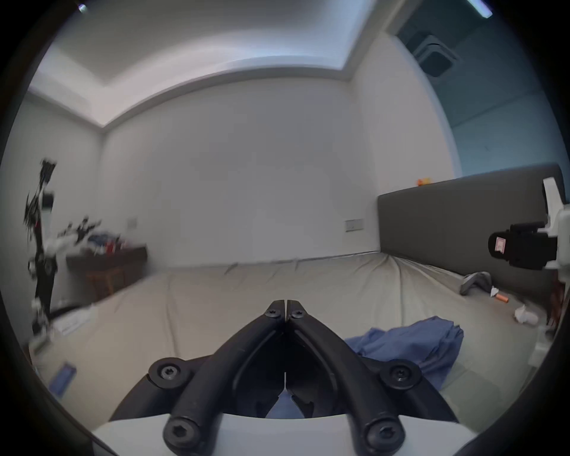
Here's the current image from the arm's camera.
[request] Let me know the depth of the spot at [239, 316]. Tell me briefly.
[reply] Estimated at 0.60 m.
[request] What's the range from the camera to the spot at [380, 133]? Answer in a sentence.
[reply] It's 1.28 m away.
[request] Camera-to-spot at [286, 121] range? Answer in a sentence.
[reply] Its depth is about 1.33 m.
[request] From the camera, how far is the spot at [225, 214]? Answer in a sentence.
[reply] It's about 1.37 m away.
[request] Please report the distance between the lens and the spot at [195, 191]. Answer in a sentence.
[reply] The depth is 1.36 m.
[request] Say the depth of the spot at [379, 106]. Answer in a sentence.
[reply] Its depth is about 1.13 m.
